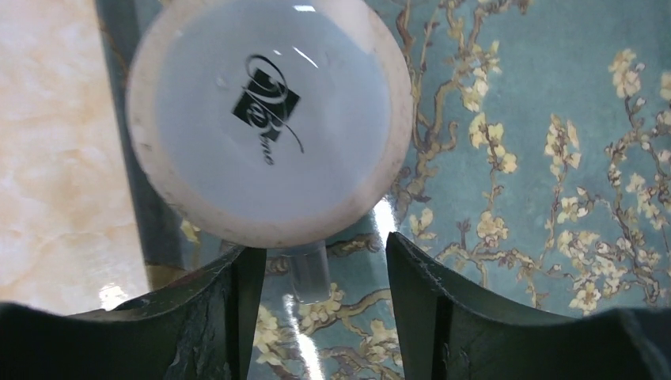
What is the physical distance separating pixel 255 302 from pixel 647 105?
0.231 metres

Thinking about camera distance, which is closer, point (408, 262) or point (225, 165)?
point (225, 165)

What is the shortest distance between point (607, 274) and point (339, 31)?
0.674 feet

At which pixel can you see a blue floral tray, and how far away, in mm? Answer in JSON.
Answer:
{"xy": [554, 158], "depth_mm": 185}

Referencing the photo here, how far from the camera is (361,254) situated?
0.180 m

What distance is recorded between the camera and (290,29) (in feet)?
0.275

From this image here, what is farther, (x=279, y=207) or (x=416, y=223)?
(x=416, y=223)

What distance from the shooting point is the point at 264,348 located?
0.179 m

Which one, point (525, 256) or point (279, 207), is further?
point (525, 256)

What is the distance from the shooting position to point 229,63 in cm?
8.4

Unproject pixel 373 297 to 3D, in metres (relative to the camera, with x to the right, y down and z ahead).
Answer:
(0.020, 0.056, 0.181)

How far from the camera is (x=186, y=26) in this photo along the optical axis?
0.267 feet

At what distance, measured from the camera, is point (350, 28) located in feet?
0.278

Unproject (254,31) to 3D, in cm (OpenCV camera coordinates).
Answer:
(-2.0, -3.9, 8.3)

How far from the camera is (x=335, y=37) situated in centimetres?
8.5

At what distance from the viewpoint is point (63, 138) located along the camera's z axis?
172 mm

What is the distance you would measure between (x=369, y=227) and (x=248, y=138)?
106 mm

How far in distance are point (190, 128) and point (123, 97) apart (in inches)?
4.58

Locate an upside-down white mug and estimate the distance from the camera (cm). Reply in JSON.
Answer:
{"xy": [269, 119], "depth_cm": 8.7}
